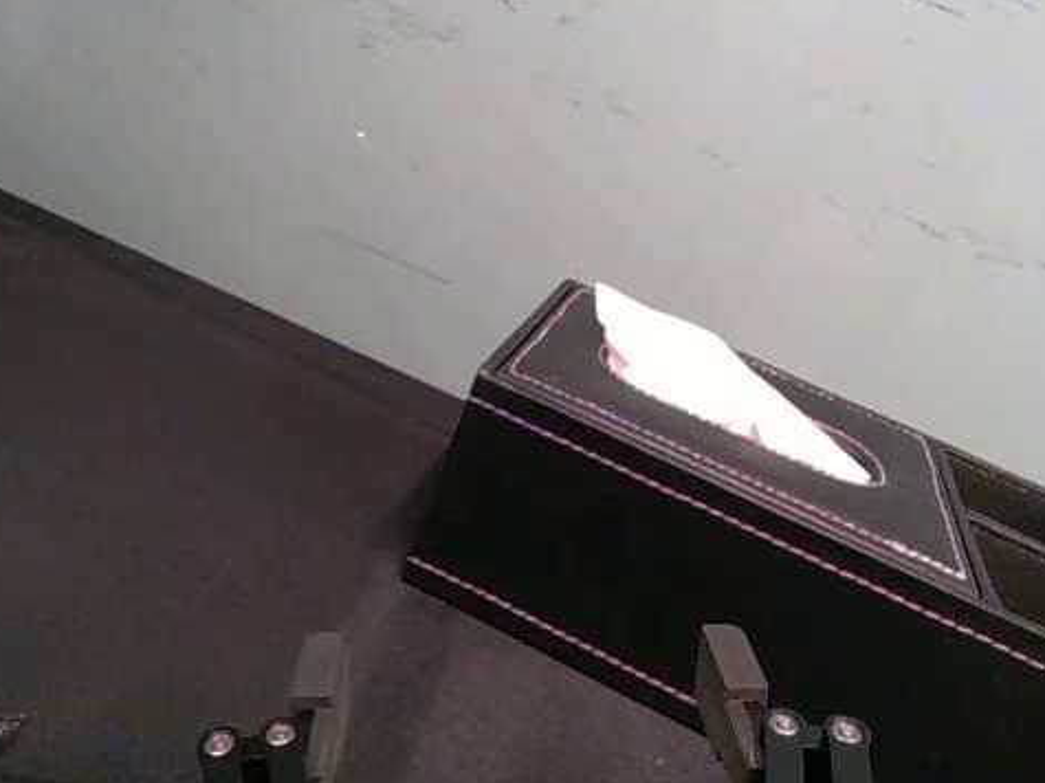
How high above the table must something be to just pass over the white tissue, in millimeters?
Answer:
113 mm.
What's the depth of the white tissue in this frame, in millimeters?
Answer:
319 mm.
